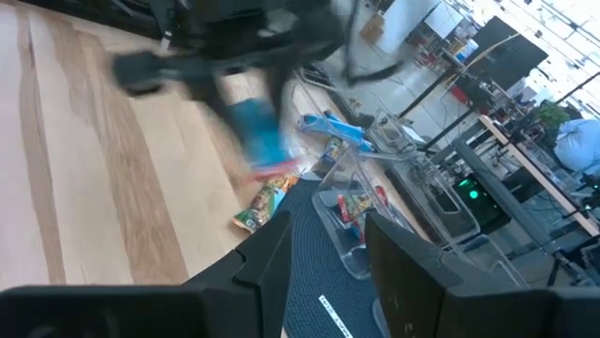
Input: Tell me the distance between the camera and the point at <227, 212>.
[a] 0.18 m [b] 0.09 m [c] 0.36 m [d] 0.04 m
Output: [c] 0.36 m
Input: Tell me the distance between the camera and the point at <294, 31>.
[a] 0.52 m [b] 0.35 m [c] 0.76 m [d] 0.24 m
Output: [d] 0.24 m
Input: Tell me the distance between the camera and the point at <129, 214>.
[a] 0.09 m [b] 0.19 m [c] 0.29 m [d] 0.13 m
Output: [c] 0.29 m
Input: Tell me the distance between the camera and the point at <144, 174>.
[a] 0.32 m [b] 0.16 m
Output: [a] 0.32 m
Input: Tell me the distance between the camera and the point at <437, 223>.
[a] 0.60 m [b] 2.30 m [c] 1.18 m [d] 4.51 m
Output: [a] 0.60 m
Input: Tell me the distance between the camera and the point at <519, 184>.
[a] 1.53 m [b] 2.86 m [c] 0.82 m
Output: [b] 2.86 m
Input: At what distance from the camera does the point at <503, 231> appear?
[a] 1.54 m [b] 2.99 m
Output: [b] 2.99 m
Input: I need the actual distance from the point at <294, 31> to the point at <437, 223>, not the on-screen one.
[a] 0.96 m [b] 0.50 m
Output: [b] 0.50 m
